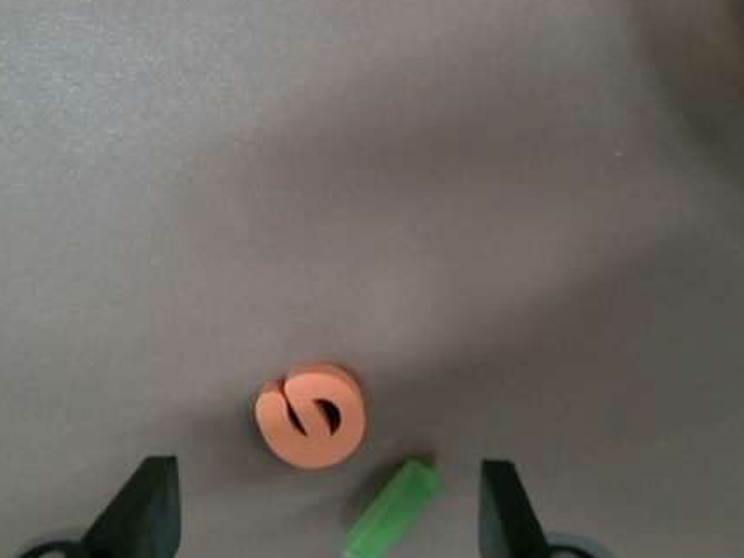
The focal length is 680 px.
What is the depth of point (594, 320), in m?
0.171
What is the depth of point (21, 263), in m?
0.165
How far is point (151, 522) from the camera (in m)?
0.136
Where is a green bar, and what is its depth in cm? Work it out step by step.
Position in the image: (396, 509)
Endpoints: (374, 500), (407, 528)
Size in the image = sqrt((407 - 374)^2 + (528 - 500)^2) = 43 px
True size: about 1.1 cm
Depth = focal length * true size / size in the image = 680 * 1.1 / 43 = 17.4 cm
